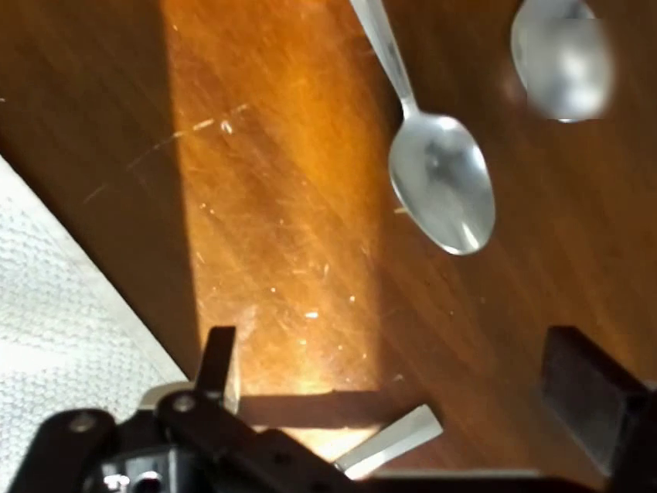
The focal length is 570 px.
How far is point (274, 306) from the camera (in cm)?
24.1
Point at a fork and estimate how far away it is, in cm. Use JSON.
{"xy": [393, 441], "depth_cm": 26.6}
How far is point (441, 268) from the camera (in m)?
0.235
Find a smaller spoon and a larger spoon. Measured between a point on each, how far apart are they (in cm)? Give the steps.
Smaller spoon: at (562, 62), depth ≈ 19.2 cm
Larger spoon: at (444, 182), depth ≈ 21.3 cm
Difference across the image ≈ 5.0 cm
Depth difference = 21.3 - 19.2 = 2.1 cm
Distance = √(difference across the image² + depth difference²) = √(5.0² + 2.1²) = 5.4 cm
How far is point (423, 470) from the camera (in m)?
0.275
